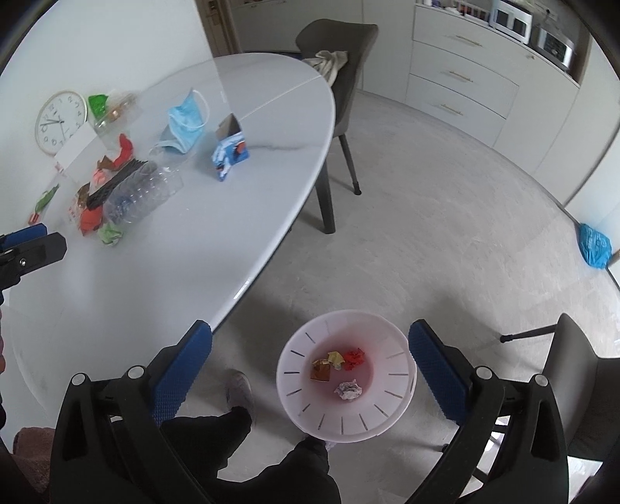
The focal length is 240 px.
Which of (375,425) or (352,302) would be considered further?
(352,302)

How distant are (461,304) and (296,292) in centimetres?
75.1

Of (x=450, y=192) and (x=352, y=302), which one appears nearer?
(x=352, y=302)

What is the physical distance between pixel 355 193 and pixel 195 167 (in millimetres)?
1004

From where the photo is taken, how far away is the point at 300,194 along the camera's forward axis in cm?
27.6

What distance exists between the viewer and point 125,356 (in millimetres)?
204

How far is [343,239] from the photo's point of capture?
1102 mm

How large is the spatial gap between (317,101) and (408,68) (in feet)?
5.25

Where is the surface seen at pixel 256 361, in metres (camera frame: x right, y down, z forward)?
(-0.214, 0.429, 0.888)

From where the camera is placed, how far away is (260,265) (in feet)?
0.80

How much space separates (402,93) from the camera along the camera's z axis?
58.85 inches

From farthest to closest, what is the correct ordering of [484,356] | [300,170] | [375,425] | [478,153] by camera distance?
[478,153], [484,356], [375,425], [300,170]

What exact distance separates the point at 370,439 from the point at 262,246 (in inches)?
35.62

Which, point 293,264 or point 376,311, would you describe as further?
point 293,264

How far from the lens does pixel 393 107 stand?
5.246ft

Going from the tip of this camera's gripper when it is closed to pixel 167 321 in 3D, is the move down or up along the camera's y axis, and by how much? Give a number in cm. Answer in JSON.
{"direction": "down", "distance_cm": 3.6}

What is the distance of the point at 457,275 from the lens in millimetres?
971

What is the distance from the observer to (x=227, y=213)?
0.28 metres

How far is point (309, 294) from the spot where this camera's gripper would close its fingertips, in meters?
0.88

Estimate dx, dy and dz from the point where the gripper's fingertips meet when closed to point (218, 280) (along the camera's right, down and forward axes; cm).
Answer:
(-9.6, -1.1, 10.8)

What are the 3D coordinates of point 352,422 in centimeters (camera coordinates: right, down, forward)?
(8.8, 34.3, 39.7)

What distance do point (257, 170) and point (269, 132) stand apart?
3.55 inches

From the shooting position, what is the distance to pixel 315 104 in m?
0.37

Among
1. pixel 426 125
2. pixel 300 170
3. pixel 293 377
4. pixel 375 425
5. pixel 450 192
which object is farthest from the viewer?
pixel 426 125

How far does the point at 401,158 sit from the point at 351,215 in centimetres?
57.1

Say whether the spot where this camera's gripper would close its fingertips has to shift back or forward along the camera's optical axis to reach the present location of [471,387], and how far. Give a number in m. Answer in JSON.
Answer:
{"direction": "back", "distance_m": 0.073}

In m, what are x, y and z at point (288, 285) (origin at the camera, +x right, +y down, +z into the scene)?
(-0.090, 0.128, 1.025)
